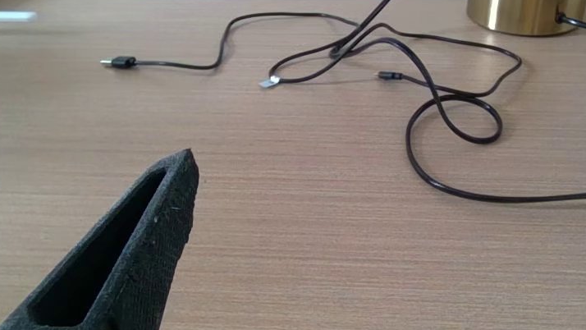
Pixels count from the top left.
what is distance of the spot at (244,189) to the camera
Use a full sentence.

From the lens, the spot at (244,189) is about 35 centimeters away.

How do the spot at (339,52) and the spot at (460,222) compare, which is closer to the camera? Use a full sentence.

Between the spot at (339,52) and the spot at (460,222), the one closer to the camera is the spot at (460,222).

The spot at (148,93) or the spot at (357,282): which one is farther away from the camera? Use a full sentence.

Seen from the camera, of the spot at (148,93) and the spot at (357,282) the further one is the spot at (148,93).

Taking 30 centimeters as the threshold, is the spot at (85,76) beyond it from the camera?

yes

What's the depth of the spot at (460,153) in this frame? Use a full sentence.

The photo places the spot at (460,153) at a depth of 36 centimeters.

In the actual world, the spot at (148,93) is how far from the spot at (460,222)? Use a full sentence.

A straight line from the spot at (148,93) to the spot at (460,222) would be 28 centimeters long.

